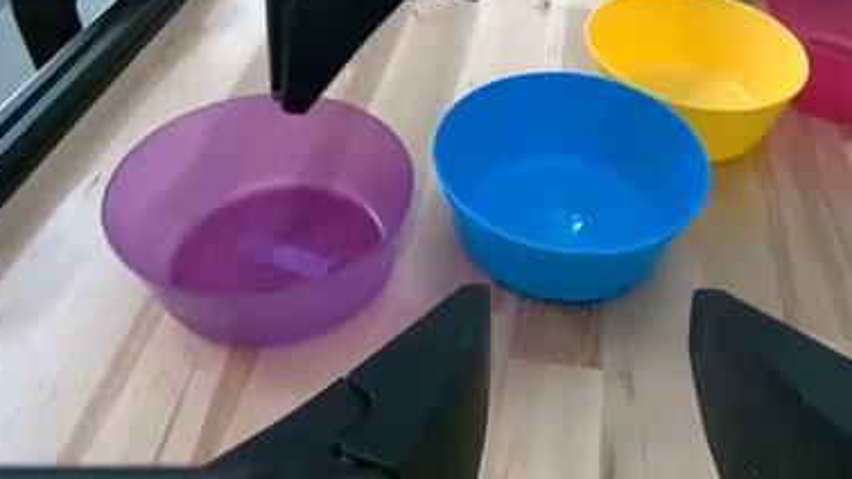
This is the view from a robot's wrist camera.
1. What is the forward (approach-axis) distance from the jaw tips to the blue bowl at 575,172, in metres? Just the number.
0.261
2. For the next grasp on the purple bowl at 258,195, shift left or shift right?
left
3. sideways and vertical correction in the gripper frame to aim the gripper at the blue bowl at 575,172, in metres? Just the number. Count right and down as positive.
(0.011, 0.056)
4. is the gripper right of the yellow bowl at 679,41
no
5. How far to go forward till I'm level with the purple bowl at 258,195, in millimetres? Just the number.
234
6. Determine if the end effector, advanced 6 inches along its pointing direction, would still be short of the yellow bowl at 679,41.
yes
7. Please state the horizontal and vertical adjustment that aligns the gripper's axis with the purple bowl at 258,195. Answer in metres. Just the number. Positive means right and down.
(-0.142, 0.059)
